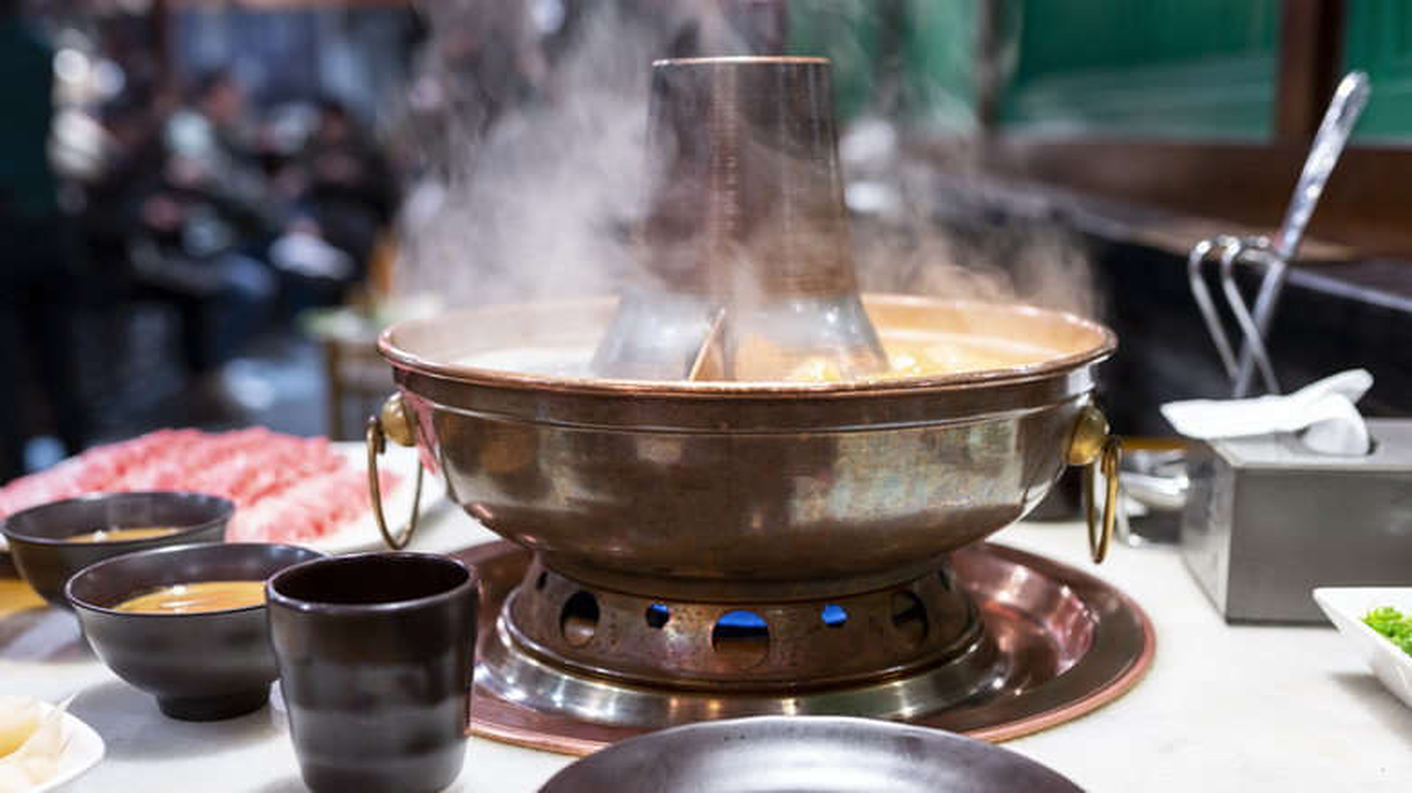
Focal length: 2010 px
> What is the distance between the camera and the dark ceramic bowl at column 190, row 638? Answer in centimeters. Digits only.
86
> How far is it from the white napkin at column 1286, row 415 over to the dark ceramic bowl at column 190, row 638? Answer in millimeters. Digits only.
561
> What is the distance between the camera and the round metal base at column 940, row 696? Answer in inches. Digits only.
37
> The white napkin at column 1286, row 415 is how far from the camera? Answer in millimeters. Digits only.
1043
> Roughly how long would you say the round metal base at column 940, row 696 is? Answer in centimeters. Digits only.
32
